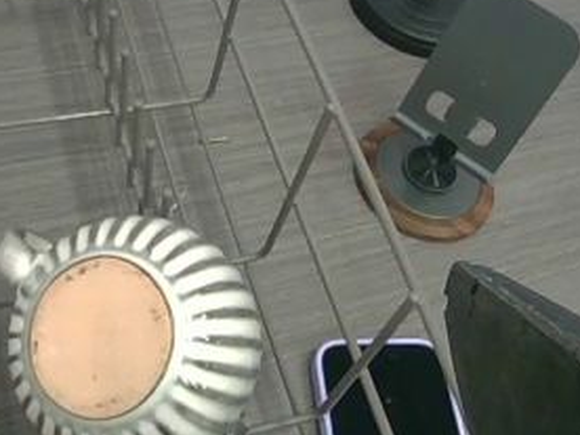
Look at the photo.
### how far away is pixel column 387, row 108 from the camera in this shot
57.1 centimetres

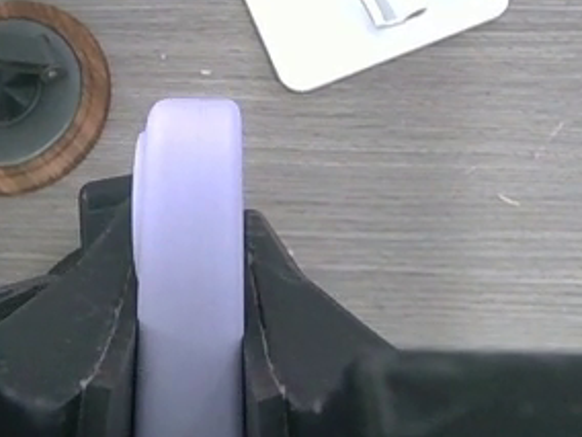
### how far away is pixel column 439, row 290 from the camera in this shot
34.4 centimetres

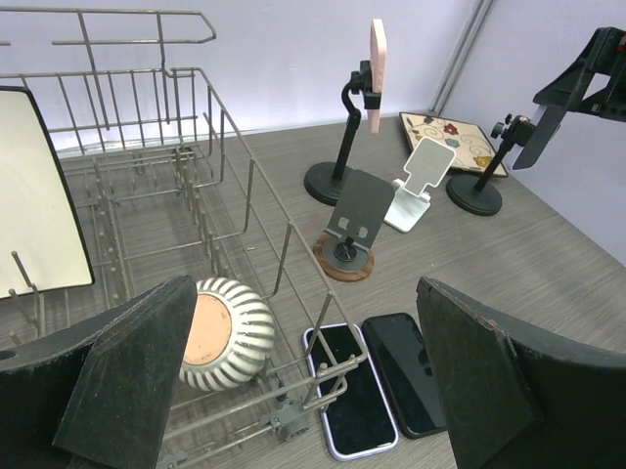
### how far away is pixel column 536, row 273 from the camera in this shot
64.0 centimetres

